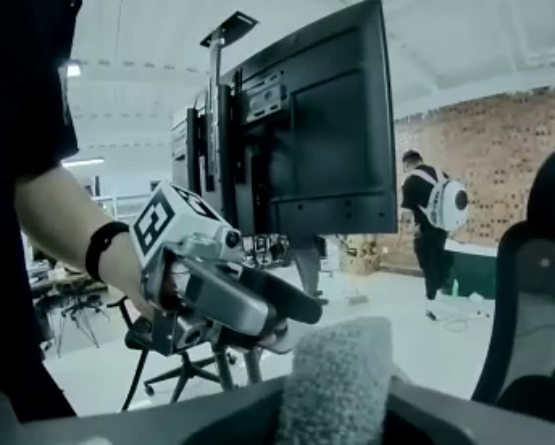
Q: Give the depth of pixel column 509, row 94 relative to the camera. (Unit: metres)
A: 1.9 m
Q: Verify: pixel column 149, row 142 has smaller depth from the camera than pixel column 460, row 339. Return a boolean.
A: false
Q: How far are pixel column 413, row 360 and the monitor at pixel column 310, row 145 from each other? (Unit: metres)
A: 1.6 m
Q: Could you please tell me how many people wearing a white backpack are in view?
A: There is one person wearing a white backpack.
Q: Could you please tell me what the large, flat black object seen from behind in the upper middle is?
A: It is a large monitor or TV screen on a stand.
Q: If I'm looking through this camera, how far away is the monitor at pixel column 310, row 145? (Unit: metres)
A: 0.7 m
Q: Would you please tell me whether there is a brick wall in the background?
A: Yes, there is.
